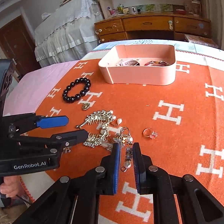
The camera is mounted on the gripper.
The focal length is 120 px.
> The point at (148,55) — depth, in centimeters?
30.0 cm
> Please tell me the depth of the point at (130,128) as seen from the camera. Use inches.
7.3 in
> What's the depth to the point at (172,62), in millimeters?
244 mm
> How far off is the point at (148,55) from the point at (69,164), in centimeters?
33.6 cm
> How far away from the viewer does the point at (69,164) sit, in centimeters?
17.9 cm
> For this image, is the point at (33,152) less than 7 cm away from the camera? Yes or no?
no
